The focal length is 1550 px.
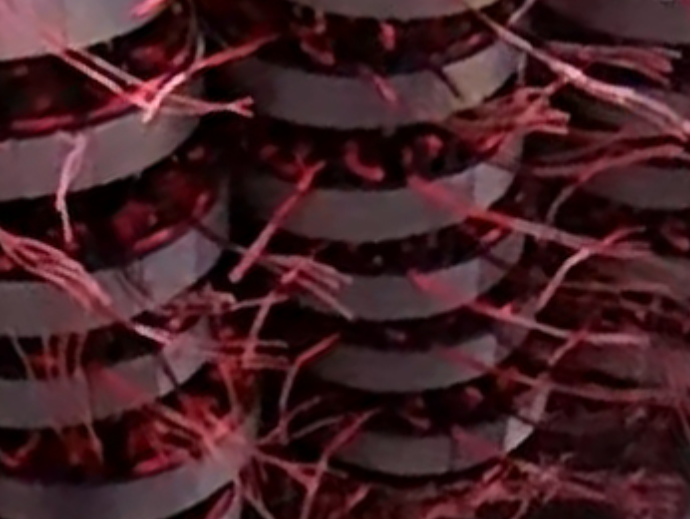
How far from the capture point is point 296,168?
39.2 cm

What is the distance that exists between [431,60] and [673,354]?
15.6 cm

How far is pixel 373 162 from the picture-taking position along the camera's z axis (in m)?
0.392

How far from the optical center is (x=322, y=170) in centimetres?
39.1

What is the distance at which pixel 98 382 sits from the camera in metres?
0.379

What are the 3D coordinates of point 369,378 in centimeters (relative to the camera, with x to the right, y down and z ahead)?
(0.7, 3.5, 45.6)

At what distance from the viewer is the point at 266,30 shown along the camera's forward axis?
38.0cm

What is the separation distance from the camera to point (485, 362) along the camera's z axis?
1.448 feet

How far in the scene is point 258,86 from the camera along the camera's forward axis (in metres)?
0.389

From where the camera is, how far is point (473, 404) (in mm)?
458

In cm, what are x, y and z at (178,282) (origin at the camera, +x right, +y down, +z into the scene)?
(-4.0, 0.6, 37.5)

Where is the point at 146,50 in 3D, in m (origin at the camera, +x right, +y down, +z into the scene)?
(-0.047, -0.049, 0.371)

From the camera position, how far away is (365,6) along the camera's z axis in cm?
36.9
